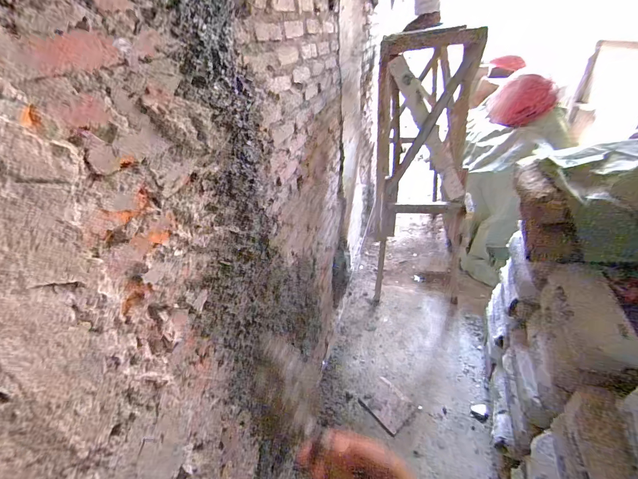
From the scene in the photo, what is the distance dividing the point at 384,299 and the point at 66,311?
1.883 m

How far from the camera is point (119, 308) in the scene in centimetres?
44.1

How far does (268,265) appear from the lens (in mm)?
921

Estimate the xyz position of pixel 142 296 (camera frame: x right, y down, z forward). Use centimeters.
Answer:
(-27.0, 8.7, 48.3)

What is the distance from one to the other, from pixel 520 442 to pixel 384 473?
109.4 centimetres

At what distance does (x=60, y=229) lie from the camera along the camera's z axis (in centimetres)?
35.0

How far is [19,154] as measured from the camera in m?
0.306

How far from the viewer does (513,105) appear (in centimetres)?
219.5

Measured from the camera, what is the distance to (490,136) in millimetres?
2234

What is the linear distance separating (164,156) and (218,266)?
25.4 centimetres

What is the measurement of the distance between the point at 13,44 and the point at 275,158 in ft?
1.960

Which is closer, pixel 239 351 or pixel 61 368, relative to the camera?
pixel 61 368

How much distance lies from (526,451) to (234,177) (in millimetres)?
1260

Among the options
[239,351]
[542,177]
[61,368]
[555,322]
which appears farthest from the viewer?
[542,177]

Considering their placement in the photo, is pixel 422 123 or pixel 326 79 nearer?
pixel 326 79

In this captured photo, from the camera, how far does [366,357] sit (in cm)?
172.2

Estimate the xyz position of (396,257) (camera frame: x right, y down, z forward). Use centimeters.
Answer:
(63.5, 14.6, 258.2)

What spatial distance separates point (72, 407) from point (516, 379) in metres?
1.382

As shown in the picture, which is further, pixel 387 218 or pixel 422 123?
pixel 387 218

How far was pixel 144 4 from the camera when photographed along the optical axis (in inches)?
16.99

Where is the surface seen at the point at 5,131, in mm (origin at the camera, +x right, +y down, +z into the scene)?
(-291, -101, 293)

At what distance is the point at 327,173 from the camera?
1431 millimetres

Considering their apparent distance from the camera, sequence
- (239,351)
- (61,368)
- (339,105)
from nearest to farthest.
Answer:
(61,368)
(239,351)
(339,105)
